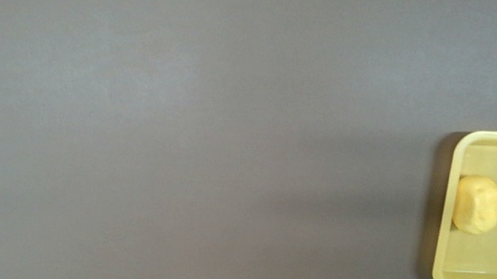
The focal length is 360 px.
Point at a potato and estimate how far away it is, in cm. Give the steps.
Pixel: (477, 202)
Edge pixels: (473, 234), (482, 176)
Apparent size = sqrt((482 - 473)^2 + (234 - 176)^2) = 59 px
Physical size: about 8.8 cm
Depth = focal length * physical size / apparent size = 360 * 8.8 / 59 = 53.7 cm
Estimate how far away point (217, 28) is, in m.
0.541
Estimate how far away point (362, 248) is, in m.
0.596
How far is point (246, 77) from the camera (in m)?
0.555
